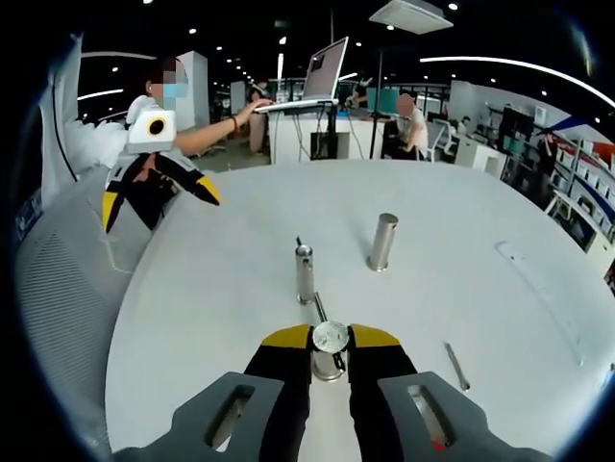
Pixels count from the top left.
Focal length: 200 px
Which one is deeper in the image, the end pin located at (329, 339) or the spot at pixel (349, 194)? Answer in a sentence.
Of the spot at pixel (349, 194) and the end pin located at (329, 339), the one with the larger depth is the spot at pixel (349, 194).
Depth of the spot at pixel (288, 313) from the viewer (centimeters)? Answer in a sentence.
The spot at pixel (288, 313) has a depth from the camera of 17.9 cm.
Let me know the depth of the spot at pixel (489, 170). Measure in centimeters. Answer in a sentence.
The spot at pixel (489, 170) lies at roughly 242.2 cm from the camera.
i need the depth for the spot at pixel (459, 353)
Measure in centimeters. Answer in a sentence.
The camera is separated from the spot at pixel (459, 353) by 13.3 cm.
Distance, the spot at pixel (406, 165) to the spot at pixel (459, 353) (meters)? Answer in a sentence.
The real-world distance between the spot at pixel (406, 165) and the spot at pixel (459, 353) is approximately 0.569 m.
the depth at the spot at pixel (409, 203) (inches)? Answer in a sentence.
Measured from the camera, the spot at pixel (409, 203) is 14.3 in away.
